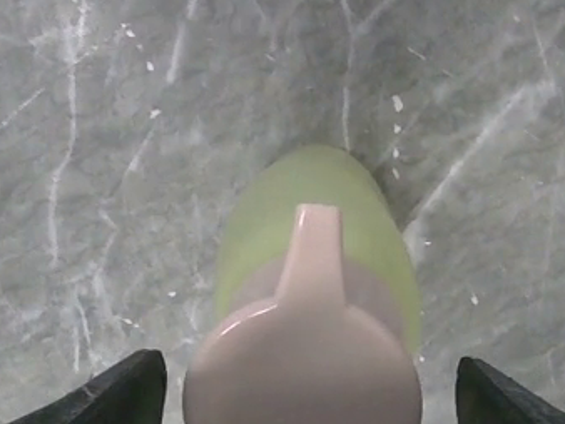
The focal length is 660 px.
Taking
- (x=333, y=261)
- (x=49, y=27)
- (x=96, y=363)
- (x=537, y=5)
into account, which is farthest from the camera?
(x=96, y=363)

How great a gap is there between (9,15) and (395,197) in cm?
18.9

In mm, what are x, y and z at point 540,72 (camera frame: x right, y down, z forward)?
(112, -60, 285)

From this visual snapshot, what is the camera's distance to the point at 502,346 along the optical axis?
305mm

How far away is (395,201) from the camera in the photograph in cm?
29.9

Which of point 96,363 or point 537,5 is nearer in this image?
point 537,5

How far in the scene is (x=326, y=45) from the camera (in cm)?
29.2

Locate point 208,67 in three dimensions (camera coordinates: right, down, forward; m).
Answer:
(-0.032, -0.063, 0.298)

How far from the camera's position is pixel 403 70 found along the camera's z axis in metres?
0.291

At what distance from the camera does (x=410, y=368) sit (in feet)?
0.410

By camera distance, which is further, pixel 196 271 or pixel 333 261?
pixel 196 271

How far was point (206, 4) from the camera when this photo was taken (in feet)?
0.965

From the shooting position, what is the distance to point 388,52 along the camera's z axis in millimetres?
290

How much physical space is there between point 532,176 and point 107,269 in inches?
7.96

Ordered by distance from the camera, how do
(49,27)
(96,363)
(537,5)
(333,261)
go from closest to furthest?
1. (333,261)
2. (537,5)
3. (49,27)
4. (96,363)

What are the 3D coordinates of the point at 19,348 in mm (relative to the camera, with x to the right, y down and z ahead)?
(-132, 68, 327)

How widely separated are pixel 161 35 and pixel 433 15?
118 mm

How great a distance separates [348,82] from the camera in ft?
0.963

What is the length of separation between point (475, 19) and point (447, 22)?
1.2 centimetres

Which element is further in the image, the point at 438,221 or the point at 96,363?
the point at 96,363

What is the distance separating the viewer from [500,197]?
295 mm

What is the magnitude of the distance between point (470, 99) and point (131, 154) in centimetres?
15.4
